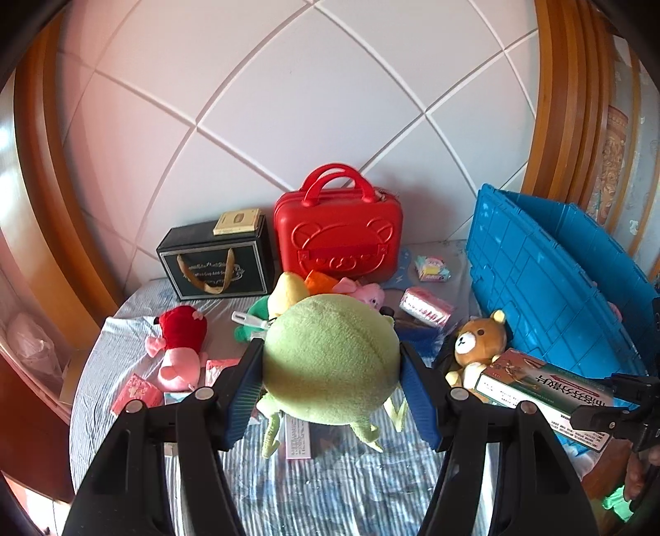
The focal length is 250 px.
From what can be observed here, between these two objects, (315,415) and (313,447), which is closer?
(315,415)

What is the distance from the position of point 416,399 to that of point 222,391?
7.1cm

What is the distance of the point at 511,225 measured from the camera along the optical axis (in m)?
0.40

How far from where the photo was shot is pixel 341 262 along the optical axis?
1.950ft

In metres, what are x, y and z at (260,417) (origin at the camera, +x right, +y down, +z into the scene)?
(-0.126, 0.250, 0.398)

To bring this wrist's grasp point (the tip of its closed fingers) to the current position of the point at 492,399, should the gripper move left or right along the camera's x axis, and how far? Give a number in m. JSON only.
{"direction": "right", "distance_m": 0.135}

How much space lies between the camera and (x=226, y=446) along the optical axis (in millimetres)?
61

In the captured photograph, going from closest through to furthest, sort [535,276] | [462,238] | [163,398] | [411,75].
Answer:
[535,276], [163,398], [411,75], [462,238]

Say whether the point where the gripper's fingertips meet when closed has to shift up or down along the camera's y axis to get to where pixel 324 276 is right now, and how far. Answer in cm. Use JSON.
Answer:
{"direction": "up", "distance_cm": 4.1}

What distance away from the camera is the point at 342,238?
55.6 centimetres

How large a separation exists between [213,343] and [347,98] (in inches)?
26.32

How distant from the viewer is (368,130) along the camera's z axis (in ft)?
1.87

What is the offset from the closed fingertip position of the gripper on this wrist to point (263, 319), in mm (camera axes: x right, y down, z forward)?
(-126, 43, 341)

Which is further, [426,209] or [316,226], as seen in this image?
[426,209]

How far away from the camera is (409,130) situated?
581 millimetres

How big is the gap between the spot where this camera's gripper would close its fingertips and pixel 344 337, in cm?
3.6

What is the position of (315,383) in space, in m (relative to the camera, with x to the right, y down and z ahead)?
(-0.005, 0.040, 0.092)

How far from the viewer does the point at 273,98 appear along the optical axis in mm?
477

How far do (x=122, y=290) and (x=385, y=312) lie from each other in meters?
0.89

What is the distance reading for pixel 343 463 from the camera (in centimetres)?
34.4

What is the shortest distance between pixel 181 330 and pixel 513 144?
113.5 centimetres

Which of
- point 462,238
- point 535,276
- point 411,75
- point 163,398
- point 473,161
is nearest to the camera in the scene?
point 535,276

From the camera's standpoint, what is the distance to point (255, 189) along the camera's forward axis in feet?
2.04

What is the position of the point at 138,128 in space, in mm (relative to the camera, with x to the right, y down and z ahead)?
(-488, -386, 422)

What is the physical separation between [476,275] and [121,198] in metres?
0.99

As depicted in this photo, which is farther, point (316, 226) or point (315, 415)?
point (316, 226)

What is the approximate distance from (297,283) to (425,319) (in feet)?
0.94
